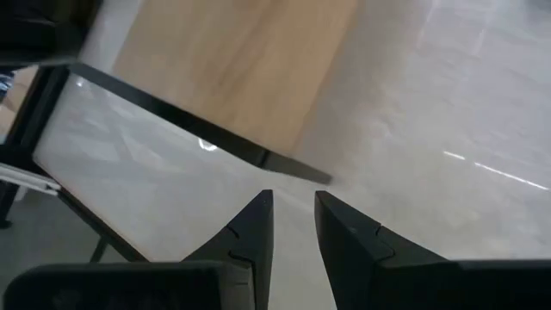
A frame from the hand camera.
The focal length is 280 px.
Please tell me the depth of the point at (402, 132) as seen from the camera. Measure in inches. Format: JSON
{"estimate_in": 11.5}
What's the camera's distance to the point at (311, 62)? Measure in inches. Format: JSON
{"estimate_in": 7.2}
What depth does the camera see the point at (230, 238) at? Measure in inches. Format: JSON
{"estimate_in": 2.6}
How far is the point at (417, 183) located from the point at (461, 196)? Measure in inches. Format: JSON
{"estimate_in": 1.6}
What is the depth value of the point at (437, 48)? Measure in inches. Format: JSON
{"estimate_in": 11.5}
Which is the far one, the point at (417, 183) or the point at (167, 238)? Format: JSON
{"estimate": "point at (167, 238)"}
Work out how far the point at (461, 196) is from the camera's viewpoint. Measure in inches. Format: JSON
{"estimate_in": 10.3}
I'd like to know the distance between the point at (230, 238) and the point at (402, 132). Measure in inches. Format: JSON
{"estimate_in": 10.7}
